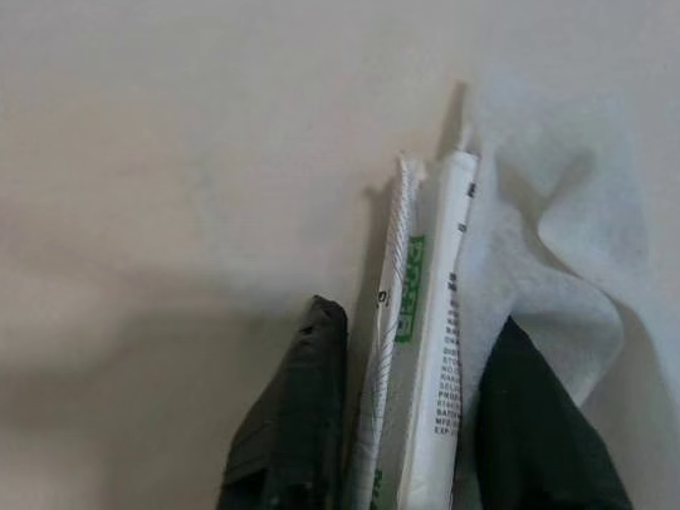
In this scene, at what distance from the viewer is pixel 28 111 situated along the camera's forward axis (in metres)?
0.105

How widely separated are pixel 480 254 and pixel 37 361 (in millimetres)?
82

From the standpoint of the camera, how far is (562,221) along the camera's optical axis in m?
0.093

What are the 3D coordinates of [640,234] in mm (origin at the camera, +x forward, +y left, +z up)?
(95, -56, 4)

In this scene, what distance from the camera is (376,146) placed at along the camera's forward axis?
0.349 ft

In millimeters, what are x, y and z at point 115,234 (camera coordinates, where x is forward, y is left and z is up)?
(101, 44, 4)

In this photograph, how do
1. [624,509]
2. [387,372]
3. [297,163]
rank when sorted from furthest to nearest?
[297,163] → [387,372] → [624,509]

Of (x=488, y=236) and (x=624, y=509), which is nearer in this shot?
(x=624, y=509)

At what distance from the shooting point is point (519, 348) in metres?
0.080

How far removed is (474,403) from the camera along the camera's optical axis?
0.260 feet

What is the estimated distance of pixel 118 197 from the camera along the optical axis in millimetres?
103

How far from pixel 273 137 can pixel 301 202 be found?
0.050ft

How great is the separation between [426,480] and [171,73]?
3.60 inches

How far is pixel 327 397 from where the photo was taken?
0.237 feet

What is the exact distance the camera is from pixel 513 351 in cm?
8.0

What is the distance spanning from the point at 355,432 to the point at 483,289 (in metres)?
0.032

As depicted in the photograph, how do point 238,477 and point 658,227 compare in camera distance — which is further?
point 658,227

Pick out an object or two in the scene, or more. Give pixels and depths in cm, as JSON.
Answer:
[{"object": "thin white paper packet", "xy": [424, 385], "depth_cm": 7.6}]
